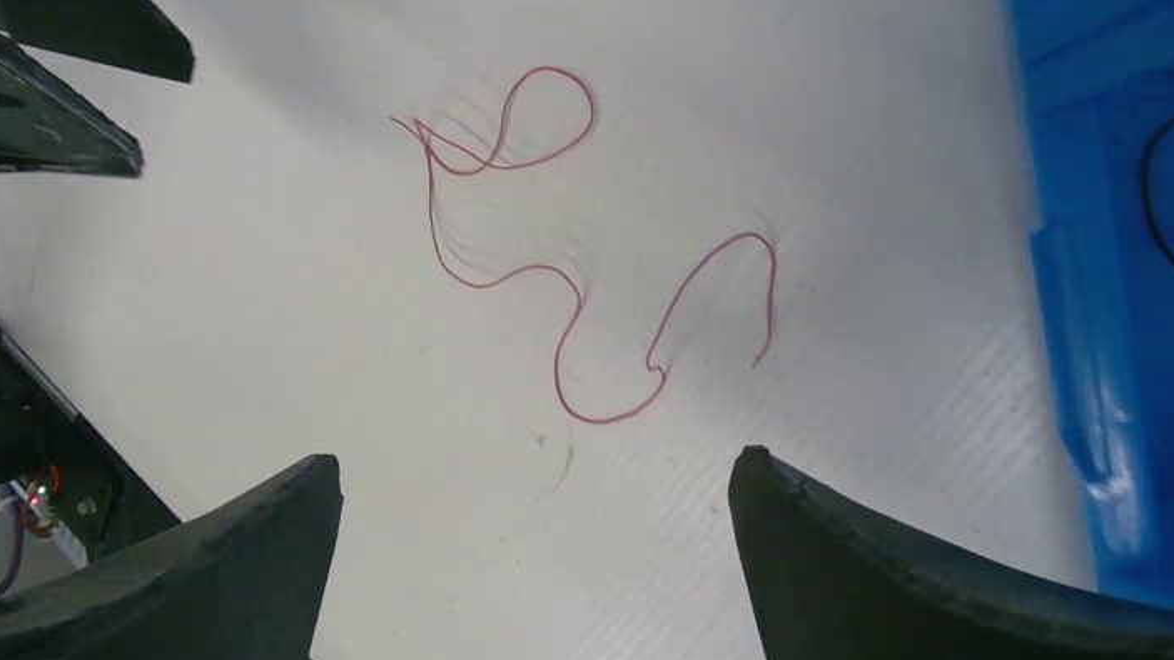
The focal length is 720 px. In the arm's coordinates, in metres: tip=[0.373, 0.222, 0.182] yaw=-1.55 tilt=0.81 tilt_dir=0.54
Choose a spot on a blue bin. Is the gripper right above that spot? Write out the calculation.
Blue bin: pixel (1131, 37)
Going straight down, the gripper lands at: (718, 339)
Error right in the image ~ 0.107 m
Error up in the image ~ 0.086 m
Image right, in the arm's axes = (cos(yaw), sin(yaw)) = (cos(-1.55), sin(-1.55)) = (0.021, -1.000)
Image up, in the arm's axes = (-sin(yaw), cos(yaw)) = (1.000, 0.021)
Move = error right * image right + error up * image up = 0.107 * (0.021, -1.000) + 0.086 * (1.000, 0.021) = (0.088, -0.105) m
Goal = tip + move = (0.373, 0.222) + (0.088, -0.105) = (0.461, 0.117) m
Length of the move = sqrt(0.088**2 + (-0.105)**2) = 0.137 m
Lined up (within 0.02 m)? 0.137 >= 0.02, so no
